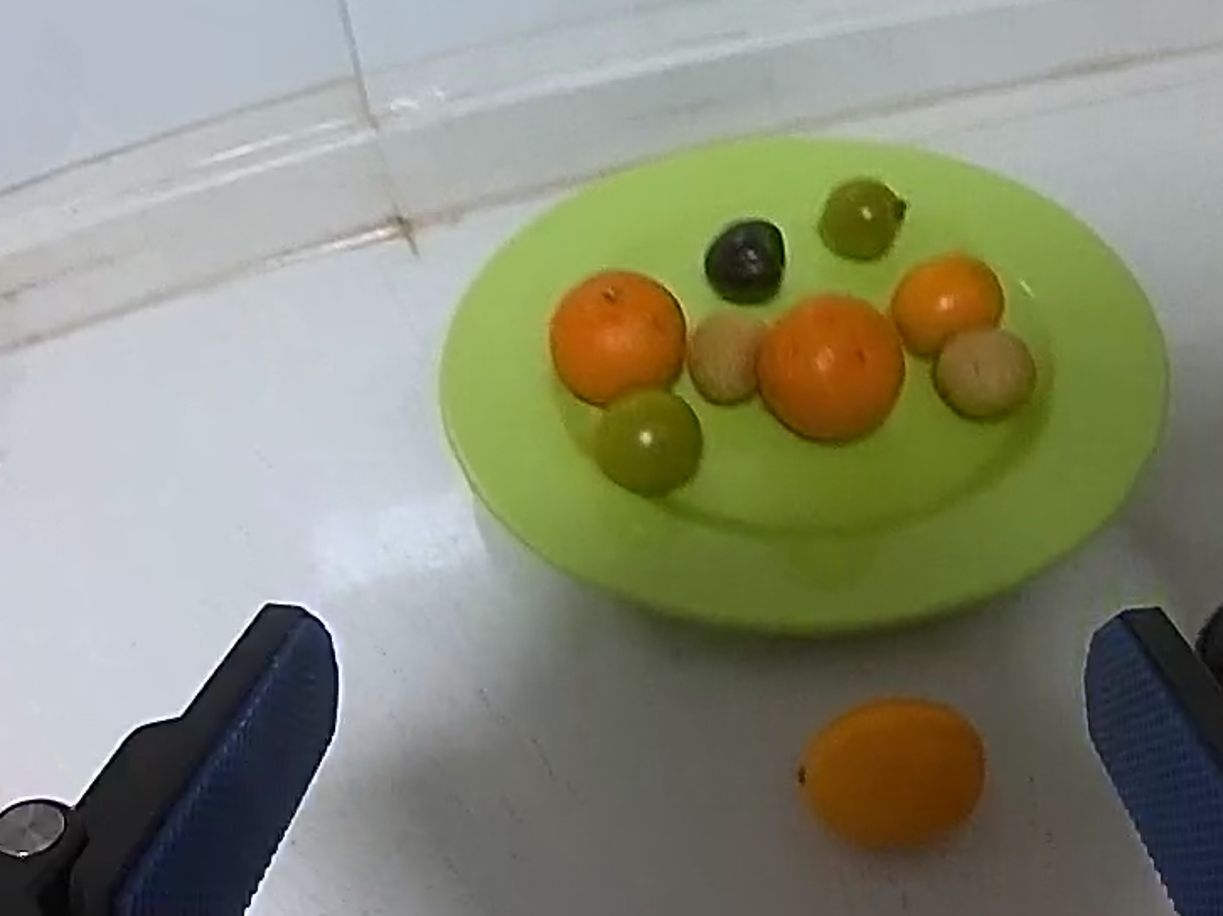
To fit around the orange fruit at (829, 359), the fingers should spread 0.04m.
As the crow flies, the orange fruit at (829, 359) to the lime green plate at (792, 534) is 0.05m.
